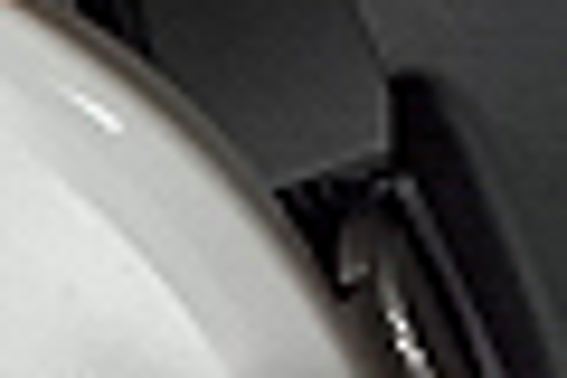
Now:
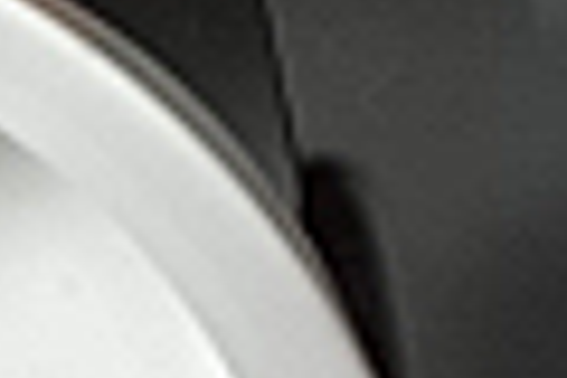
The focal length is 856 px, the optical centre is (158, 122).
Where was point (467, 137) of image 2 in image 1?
[538, 28]
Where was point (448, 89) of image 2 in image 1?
out of view
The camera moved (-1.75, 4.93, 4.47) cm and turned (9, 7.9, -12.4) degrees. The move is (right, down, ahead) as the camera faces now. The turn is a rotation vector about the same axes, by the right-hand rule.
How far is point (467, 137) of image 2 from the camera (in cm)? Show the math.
In image 1: (538, 28)
Lens distortion: small
With the camera's turn undone = (538, 28) rotated by (-9, -7.9, 12.4) degrees = (402, 231)
Disparity in y = 231 - 137 = 94 px
Pixels from centre = 231 - 122 = 109 px
Depth = (focal length × move down - pixels from centre × move ahead) / disparity = (856 × 4.93 - 109 × 4.47) / 94 = (4220.08 - 487.23) / 94 = 3732.85 / 94 = 39.7 cm
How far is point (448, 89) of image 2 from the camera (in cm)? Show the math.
In image 1: out of view, so can't triangulate
Estimated depth ≈ 40.2 cm
